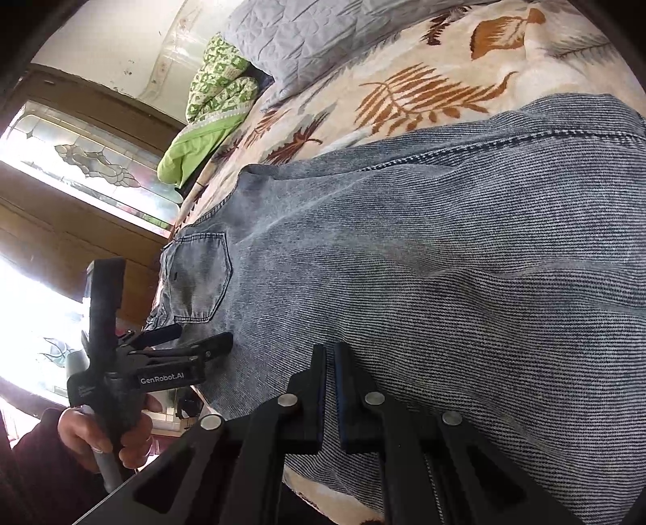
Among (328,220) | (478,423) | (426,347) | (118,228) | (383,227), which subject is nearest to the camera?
(478,423)

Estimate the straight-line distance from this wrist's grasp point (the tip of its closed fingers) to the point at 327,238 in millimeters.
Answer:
66

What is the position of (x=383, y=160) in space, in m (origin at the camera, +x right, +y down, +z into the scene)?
(0.036, -0.080, 0.142)

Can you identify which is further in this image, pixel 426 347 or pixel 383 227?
pixel 383 227

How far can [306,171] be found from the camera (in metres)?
0.200

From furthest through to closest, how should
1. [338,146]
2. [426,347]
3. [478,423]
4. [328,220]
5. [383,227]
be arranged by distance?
1. [338,146]
2. [328,220]
3. [383,227]
4. [426,347]
5. [478,423]

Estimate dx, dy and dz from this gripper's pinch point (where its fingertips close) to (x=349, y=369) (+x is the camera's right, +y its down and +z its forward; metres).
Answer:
(0.007, -0.003, -0.035)

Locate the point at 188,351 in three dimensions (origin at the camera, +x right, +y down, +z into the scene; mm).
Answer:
(-111, 53, 171)

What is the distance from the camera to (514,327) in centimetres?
6.7

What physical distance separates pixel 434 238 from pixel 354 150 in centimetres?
10.3

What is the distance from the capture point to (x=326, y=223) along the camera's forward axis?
148 mm

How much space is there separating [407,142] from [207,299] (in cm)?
24.4

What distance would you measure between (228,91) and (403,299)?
74.3 centimetres

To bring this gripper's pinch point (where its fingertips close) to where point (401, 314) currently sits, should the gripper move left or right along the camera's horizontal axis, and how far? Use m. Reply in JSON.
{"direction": "right", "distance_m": 0.029}

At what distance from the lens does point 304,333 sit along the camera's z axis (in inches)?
5.49

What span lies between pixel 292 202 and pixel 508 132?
16.8 centimetres

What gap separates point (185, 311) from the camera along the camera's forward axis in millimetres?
274

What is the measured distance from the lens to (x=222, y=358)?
19.9 cm

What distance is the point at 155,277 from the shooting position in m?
0.946

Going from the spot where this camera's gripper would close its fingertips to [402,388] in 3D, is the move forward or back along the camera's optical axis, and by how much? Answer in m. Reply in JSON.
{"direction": "back", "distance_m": 0.039}

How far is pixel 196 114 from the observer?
524 mm

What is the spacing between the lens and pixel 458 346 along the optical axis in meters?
0.079

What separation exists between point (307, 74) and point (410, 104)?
0.308 metres

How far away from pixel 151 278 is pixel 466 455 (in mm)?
1224

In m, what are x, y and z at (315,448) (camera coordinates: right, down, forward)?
(-0.004, 0.050, 0.065)

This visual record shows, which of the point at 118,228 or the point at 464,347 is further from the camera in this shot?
the point at 118,228

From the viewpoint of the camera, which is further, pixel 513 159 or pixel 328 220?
pixel 328 220
